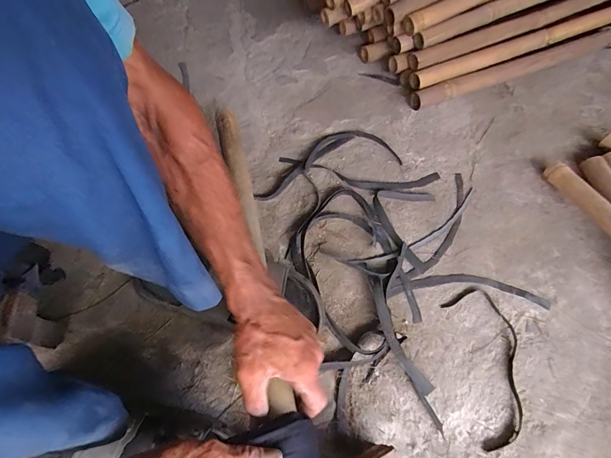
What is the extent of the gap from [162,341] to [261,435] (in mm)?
246

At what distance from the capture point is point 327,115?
726 mm

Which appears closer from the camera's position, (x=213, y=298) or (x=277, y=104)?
(x=213, y=298)

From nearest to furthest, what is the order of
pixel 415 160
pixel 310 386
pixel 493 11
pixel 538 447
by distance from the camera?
pixel 310 386 < pixel 538 447 < pixel 415 160 < pixel 493 11

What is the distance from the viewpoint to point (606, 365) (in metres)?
0.49

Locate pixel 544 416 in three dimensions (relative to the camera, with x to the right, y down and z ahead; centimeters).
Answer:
(32.5, 25.5, 45.5)

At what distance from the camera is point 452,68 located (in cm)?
71.5

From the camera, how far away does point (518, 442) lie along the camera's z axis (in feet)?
1.43

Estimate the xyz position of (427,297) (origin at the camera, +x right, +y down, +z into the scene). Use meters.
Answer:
(0.194, 0.108, 0.530)

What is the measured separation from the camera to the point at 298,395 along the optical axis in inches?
14.02

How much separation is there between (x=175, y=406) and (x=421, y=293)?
392 millimetres

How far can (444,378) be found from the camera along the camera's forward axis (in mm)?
474

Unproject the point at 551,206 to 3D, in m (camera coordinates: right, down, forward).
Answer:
(0.454, -0.042, 0.616)

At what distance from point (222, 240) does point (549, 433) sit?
0.50m

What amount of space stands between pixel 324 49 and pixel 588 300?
30.42 inches

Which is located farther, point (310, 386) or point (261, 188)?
point (261, 188)

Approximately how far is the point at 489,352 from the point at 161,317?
1.602 feet

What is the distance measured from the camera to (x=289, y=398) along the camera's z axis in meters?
0.35

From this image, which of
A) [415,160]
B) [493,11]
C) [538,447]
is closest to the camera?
[538,447]

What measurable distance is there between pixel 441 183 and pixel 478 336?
11.40 inches

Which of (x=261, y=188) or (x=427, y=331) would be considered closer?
(x=427, y=331)

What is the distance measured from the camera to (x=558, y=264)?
0.57 metres

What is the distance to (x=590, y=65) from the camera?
2.581ft
